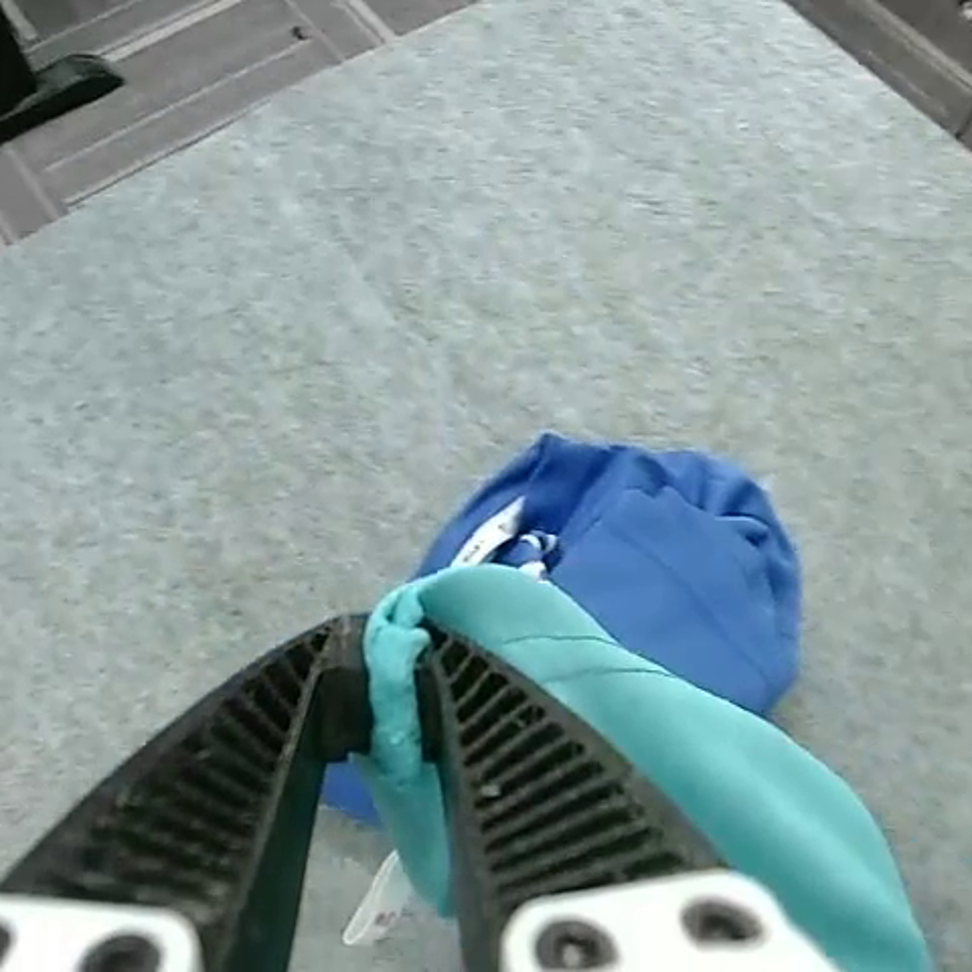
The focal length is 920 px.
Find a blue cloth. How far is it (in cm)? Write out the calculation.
Position in the image: (669, 545)
Endpoints: (486, 484), (798, 610)
Size in the image = √((798 − 486)² + (610 − 484)²) = 336 px
Physical size ≈ 12.8 cm
Distance = focal length × physical size ÷ size in the image = 920 × 12.8 ÷ 336 = 35.0 cm
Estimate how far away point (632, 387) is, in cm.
41.6
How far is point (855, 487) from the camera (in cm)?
39.9
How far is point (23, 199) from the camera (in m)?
1.313
